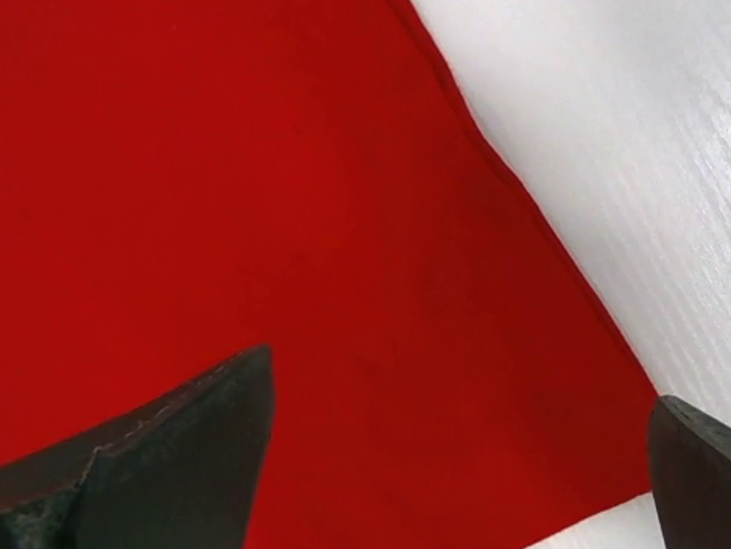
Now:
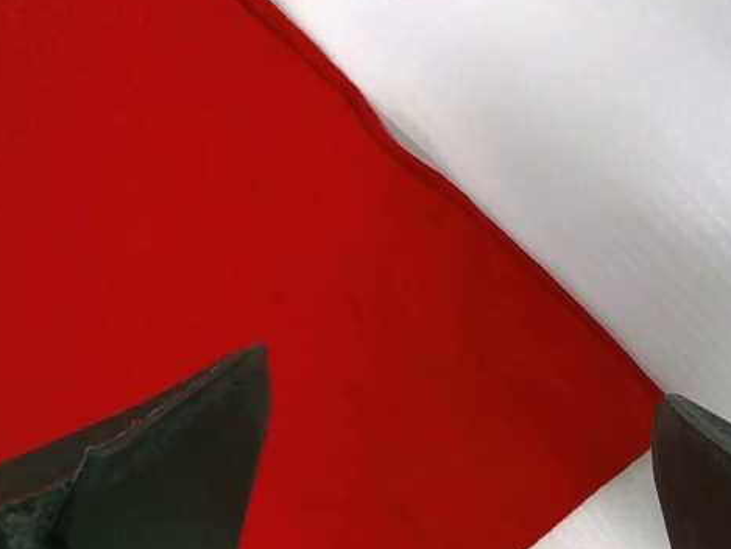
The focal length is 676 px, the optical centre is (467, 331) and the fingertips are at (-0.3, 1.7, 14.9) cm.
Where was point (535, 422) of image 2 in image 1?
[550, 430]
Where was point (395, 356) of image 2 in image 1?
[418, 338]
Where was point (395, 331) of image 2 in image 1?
[423, 312]
